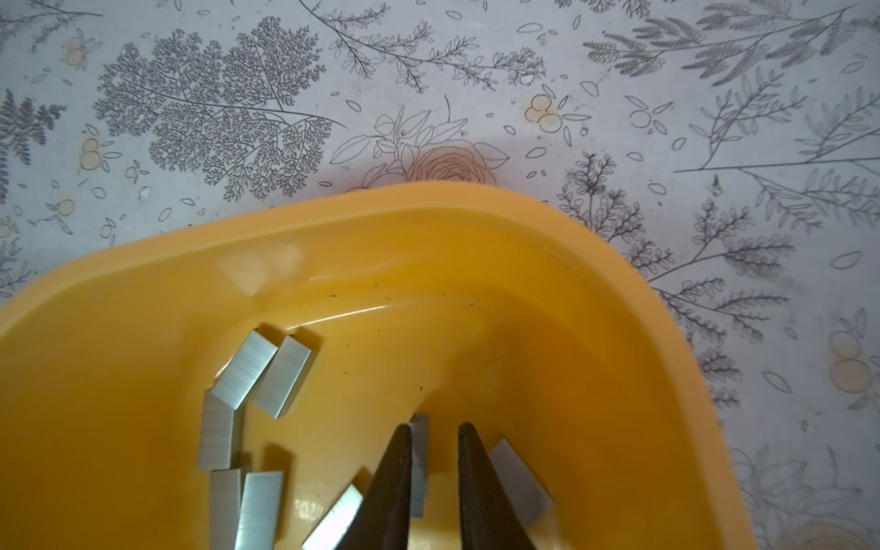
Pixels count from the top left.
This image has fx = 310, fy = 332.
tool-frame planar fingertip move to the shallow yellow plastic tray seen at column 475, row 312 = 1.7 centimetres to the right, 2.0 centimetres up
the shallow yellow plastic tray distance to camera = 11.8 centimetres
